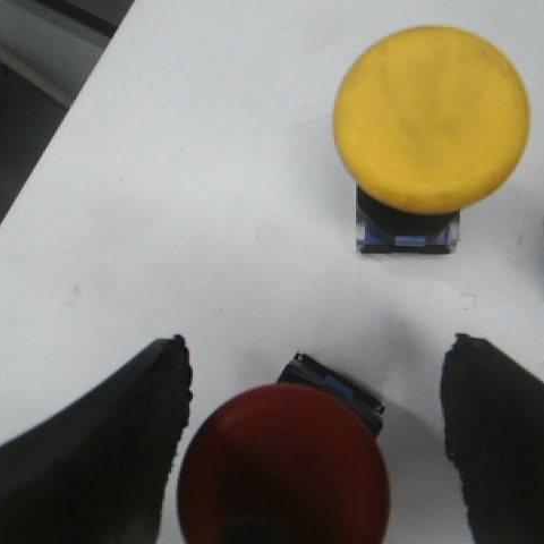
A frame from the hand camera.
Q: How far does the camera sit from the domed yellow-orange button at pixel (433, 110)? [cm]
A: 10.7 centimetres.
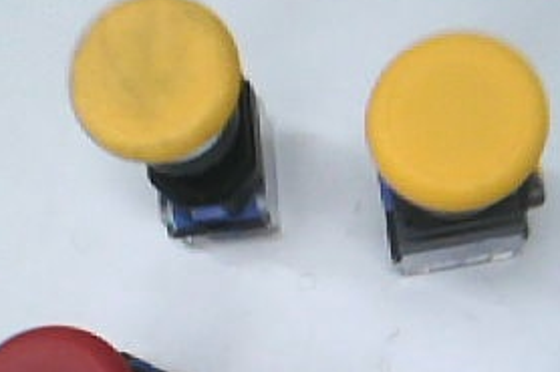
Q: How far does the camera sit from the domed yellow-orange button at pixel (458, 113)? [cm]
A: 20.8 centimetres.
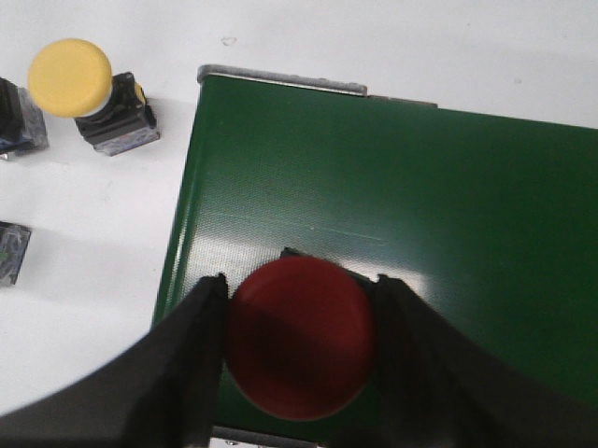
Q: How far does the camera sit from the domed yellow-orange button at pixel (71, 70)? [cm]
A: 21.1 centimetres.
